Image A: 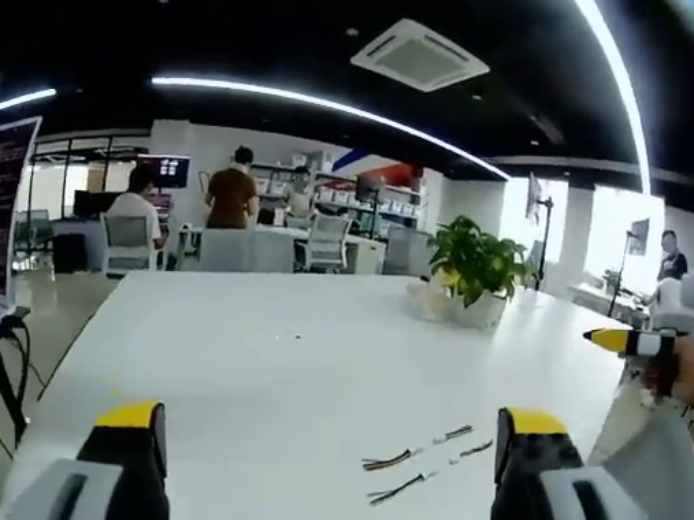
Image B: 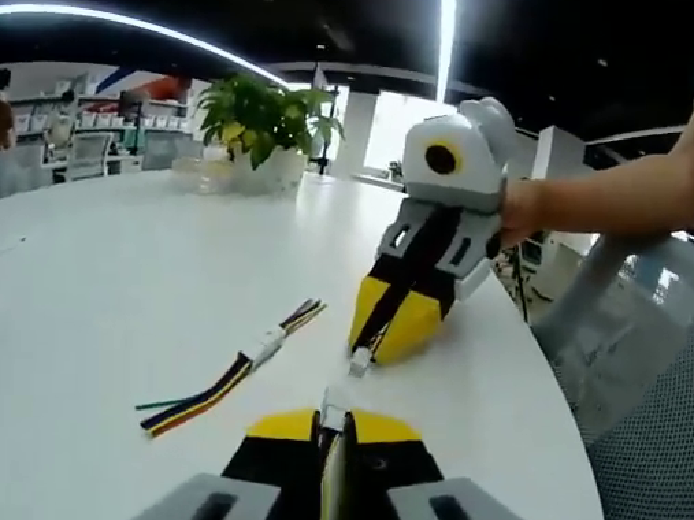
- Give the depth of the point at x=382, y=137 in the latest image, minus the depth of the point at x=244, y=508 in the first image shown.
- 4.91 m
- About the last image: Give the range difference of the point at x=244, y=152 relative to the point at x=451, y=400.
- 0.47 m
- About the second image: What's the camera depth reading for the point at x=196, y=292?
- 0.20 m
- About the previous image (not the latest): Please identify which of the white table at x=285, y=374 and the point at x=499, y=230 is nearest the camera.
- The white table at x=285, y=374
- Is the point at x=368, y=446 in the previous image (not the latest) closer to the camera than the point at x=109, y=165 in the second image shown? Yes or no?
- Yes
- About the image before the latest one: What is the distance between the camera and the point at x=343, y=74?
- 3.14 m
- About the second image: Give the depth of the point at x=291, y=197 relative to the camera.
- 0.70 m
